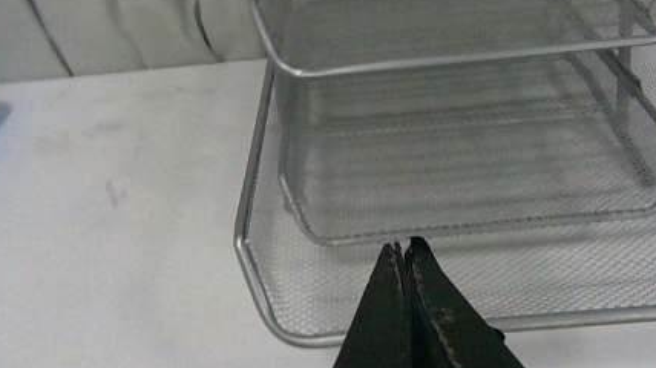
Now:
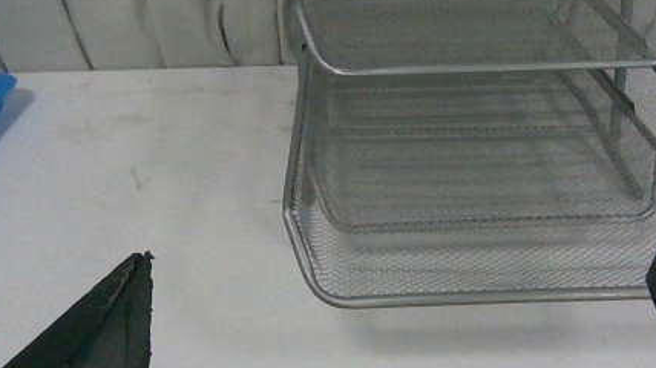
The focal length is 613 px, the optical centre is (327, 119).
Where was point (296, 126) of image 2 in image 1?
[253, 137]
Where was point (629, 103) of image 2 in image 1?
[635, 82]
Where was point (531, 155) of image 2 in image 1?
[532, 142]
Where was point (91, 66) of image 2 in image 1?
[70, 73]
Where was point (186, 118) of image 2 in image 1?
[165, 124]
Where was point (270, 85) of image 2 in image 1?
[254, 80]
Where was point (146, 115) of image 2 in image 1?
[124, 123]
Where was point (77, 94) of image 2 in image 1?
[55, 104]
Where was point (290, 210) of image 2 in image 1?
[242, 239]
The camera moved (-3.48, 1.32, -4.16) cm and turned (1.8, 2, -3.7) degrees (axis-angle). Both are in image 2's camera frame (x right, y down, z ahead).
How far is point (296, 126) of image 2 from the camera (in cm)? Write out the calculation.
Match in image 1: (253, 137)
Lens distortion: small
Without the rotation = (253, 137) rotated by (-1.8, -2, 3.7) degrees = (229, 151)
Shift in x = 229 - 296 = -67 px
Pixels from centre = 229 - 327 = -98 px
Depth = (focal length * move right - pixels from centre * move ahead) / shift = (613 * (-3.48) - (-98) * (-4.16)) / (-67) = (-2133.24 - 407.68) / (-67) = -2540.92 / (-67) = 37.9 cm
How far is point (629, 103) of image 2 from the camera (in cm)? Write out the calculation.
Match in image 1: (635, 82)
Lens distortion: small
Without the rotation = (635, 82) rotated by (-1.8, -2, 3.7) degrees = (609, 121)
Shift in x = 609 - 629 = -20 px
Pixels from centre = 609 - 327 = 282 px
Depth = (focal length * move right - pixels from centre * move ahead) / shift = (613 * (-3.48) - 282 * (-4.16)) / (-20) = (-2133.24 - (-1173.12)) / (-20) = -960.12 / (-20) = 48.0 cm
